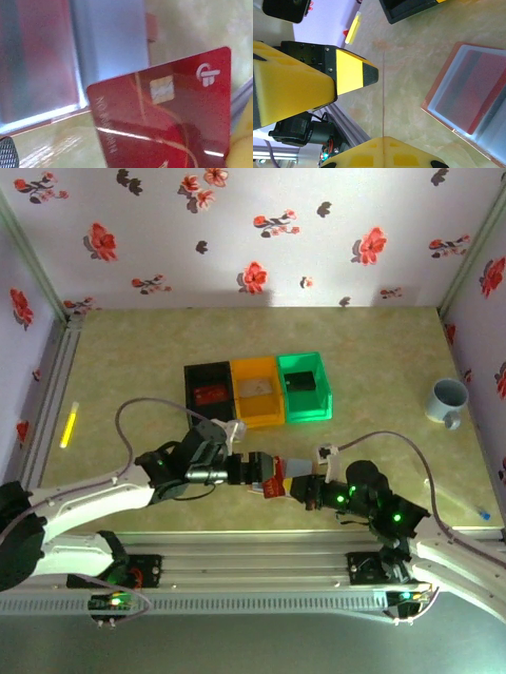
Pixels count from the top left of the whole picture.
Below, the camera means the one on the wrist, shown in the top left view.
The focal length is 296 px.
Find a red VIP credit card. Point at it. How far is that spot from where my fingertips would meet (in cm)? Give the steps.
Where the fingertips would meet: pixel (144, 134), depth ≈ 9.5 cm
Red VIP credit card: pixel (159, 144), depth ≈ 11.7 cm
Ahead = object depth - fingertip depth = 11.7 - 9.5 = 2.2 cm
Right of the fingertips ≈ 0.6 cm
Down from the fingertips ≈ 1.1 cm
Straight-line distance = √(ahead² + right² + down²) = √(2.2² + 0.6² + 1.1²) = 2.5 cm
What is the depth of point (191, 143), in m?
0.121
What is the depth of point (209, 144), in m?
0.124
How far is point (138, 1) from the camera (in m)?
0.245
